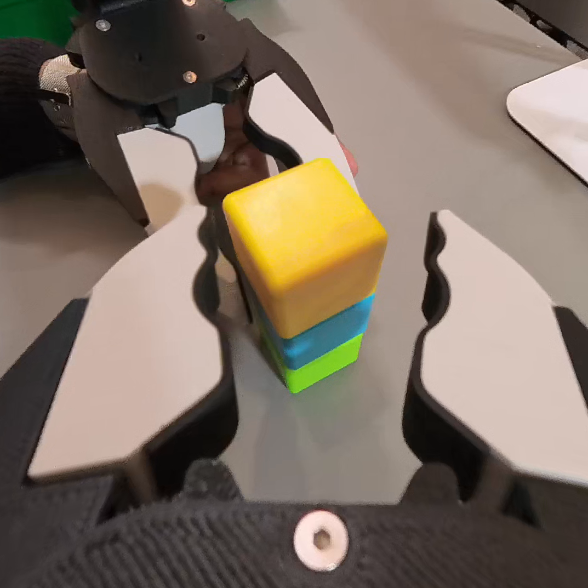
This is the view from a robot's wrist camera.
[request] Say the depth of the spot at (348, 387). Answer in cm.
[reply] 24.3 centimetres
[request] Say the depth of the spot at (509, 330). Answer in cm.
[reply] 8.4 centimetres
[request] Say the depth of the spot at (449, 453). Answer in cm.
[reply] 7.3 centimetres
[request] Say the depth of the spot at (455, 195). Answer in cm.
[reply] 29.4 centimetres
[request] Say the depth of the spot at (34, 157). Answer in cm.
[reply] 30.5 centimetres
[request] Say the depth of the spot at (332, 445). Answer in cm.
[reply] 23.1 centimetres
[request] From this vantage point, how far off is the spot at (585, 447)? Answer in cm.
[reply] 6.6 centimetres
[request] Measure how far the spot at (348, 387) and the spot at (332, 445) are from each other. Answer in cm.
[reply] 3.0 centimetres
